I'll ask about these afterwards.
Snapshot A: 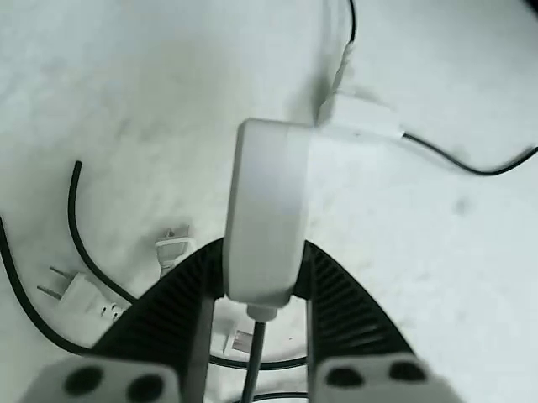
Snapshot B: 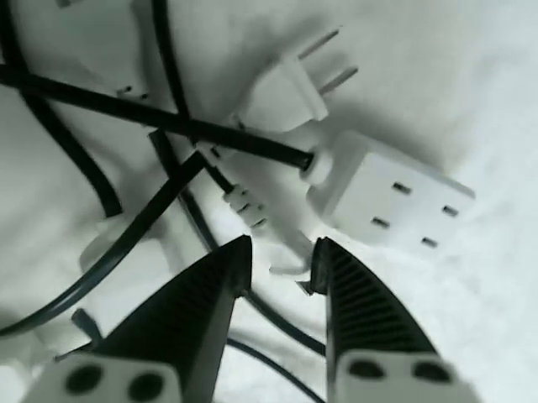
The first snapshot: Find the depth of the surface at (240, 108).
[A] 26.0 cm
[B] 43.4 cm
[A] 26.0 cm

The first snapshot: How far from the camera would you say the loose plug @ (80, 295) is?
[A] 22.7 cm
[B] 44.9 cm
[A] 22.7 cm

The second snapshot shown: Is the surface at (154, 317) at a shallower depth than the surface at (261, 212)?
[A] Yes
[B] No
[A] Yes

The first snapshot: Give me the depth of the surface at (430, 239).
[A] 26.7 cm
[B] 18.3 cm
[A] 26.7 cm

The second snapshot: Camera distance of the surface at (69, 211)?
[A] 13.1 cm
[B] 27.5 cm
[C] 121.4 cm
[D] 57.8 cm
[A] 13.1 cm

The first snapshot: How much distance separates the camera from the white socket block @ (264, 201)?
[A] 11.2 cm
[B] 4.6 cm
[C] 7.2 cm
[A] 11.2 cm

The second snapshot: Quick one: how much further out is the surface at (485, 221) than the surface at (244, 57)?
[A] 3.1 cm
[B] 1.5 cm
[A] 3.1 cm

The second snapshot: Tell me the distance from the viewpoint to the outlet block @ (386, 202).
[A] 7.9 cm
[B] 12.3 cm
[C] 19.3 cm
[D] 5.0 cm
[B] 12.3 cm

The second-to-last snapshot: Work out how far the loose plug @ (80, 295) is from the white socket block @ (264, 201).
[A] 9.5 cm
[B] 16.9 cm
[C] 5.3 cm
[B] 16.9 cm

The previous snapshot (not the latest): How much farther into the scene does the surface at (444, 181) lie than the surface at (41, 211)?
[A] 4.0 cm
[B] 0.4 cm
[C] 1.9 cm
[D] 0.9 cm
[A] 4.0 cm

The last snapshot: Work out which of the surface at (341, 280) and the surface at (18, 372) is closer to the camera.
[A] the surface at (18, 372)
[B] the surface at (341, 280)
[B] the surface at (341, 280)

